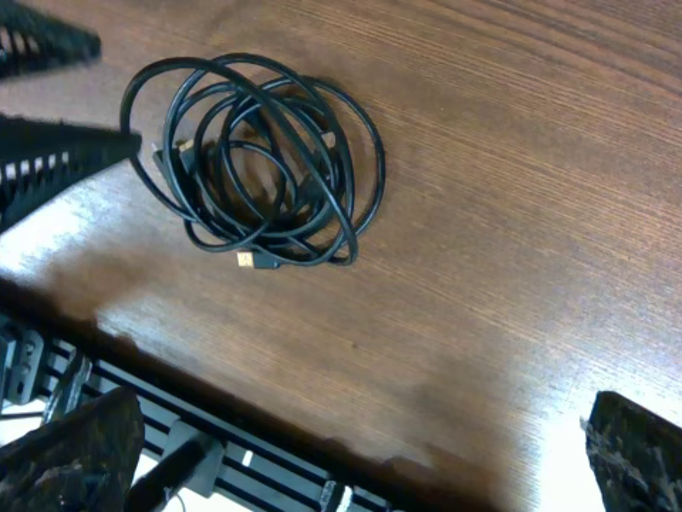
how much distance between gripper fingers and the small connector at pixel [252, 260]
(in inches)
10.7
